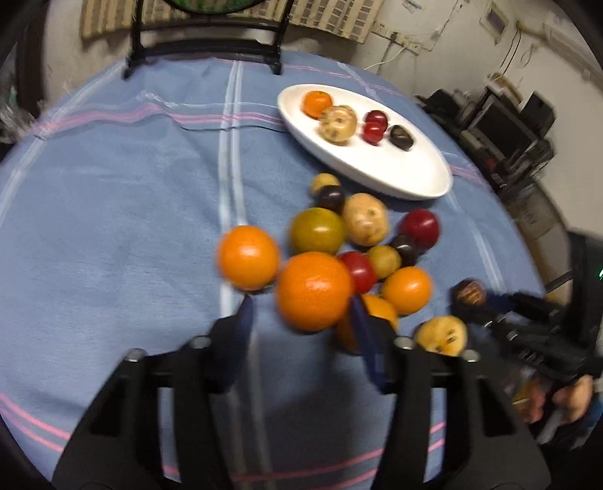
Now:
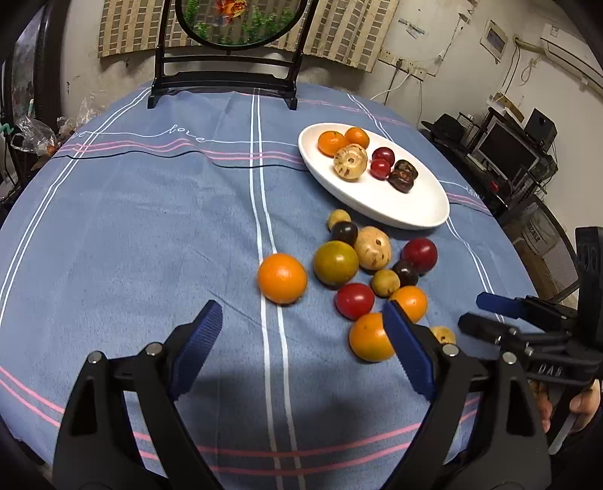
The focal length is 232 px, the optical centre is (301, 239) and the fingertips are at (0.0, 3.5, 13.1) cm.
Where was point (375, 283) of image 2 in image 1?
[369, 261]
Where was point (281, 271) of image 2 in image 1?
[244, 248]
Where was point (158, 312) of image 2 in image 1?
[105, 301]
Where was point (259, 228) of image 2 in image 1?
[226, 196]
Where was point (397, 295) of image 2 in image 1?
[395, 276]
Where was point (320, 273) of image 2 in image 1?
[295, 247]
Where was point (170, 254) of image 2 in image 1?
[122, 231]
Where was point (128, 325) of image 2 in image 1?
[75, 318]
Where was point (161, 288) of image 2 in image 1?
[109, 272]
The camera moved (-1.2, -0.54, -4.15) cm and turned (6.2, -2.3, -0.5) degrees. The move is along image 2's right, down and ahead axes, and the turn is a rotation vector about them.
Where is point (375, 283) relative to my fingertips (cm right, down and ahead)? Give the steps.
Match in image 1: (369, 261)
Lens distortion: small
Without the rotation = (369, 261) rotated by (-6.2, 2.3, 0.5) degrees = (380, 288)
Parallax in x = 380 - 375 = 5 px, too small to triangulate
Estimated depth ~ 20.4 cm
Right of the camera ~ 6.8 cm
Down from the camera ~ 4.0 cm
Offset = (right, down, depth) - fingertips = (6.8, 4.0, 20.4) - (0.0, 3.5, 13.1) = (6.8, 0.5, 7.3) cm
Between the fingers? no
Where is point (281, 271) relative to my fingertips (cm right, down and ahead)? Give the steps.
Match in image 1: (244, 248)
Lens distortion: small
Without the rotation = (244, 248) rotated by (-6.2, 2.3, 0.5) degrees = (253, 273)
Parallax in x = 253 - 281 = -28 px
Pixels from centre = 253 - 301 = -48 px
Depth = (focal length * move right - pixels from centre * move ahead) / parallax = (232 * (-1.2) - (-48) * (-4.15)) / (-28) = (-278.4 - 199.2) / (-28) = -477.6 / (-28) = 17.1 cm
Right of the camera = (x - centre x) * depth / focal length = (281 - 301) * 17.1 / 232 = -1.5 cm
Down from the camera = (y - centre y) * depth / focal length = (271 - 239) * 17.1 / 232 = 2.4 cm
Offset = (right, down, depth) - fingertips = (-1.5, 2.4, 17.1) - (0.0, 3.5, 13.1) = (-1.5, -1.1, 4.0) cm
Between the fingers? no
